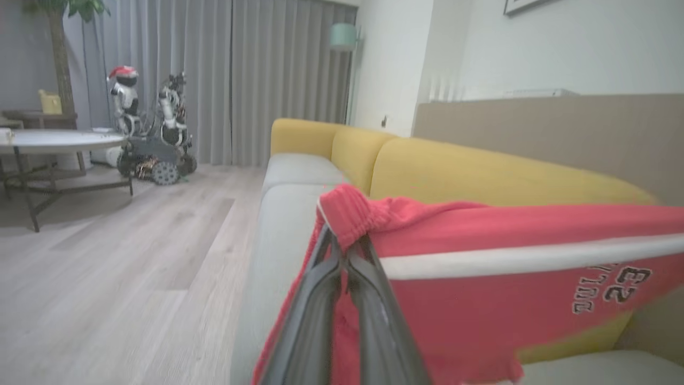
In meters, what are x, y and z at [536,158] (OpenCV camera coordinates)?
(0.670, -0.160, 0.883)

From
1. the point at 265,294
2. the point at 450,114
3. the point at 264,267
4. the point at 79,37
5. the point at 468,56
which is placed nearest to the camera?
the point at 265,294

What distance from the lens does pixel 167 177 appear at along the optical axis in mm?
2264

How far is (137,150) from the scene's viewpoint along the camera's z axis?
229.8cm

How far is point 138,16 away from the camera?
8.580ft

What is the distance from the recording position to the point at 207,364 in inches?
29.13

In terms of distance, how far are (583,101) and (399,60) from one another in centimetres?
144.6

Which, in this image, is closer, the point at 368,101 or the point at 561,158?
the point at 561,158

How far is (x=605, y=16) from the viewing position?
2.888 ft

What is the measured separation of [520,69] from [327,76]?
2.442 m

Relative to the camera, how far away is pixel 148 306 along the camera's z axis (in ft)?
3.018

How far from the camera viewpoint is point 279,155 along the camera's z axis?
2363mm

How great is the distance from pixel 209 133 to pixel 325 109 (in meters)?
1.445

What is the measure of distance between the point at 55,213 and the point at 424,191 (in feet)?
6.857

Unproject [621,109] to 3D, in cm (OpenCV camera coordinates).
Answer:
(73.2, -24.8, 64.3)

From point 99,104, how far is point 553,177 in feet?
12.806

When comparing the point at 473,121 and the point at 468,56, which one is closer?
the point at 473,121

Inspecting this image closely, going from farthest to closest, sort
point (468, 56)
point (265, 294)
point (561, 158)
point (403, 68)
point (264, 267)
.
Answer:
point (403, 68)
point (468, 56)
point (561, 158)
point (264, 267)
point (265, 294)

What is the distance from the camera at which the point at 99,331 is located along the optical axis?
791 mm

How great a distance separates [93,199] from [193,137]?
1553 mm

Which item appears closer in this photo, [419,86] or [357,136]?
[419,86]

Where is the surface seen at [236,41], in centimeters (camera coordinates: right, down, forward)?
(-118.4, -183.9, 290.6)

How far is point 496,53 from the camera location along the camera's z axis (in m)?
1.383
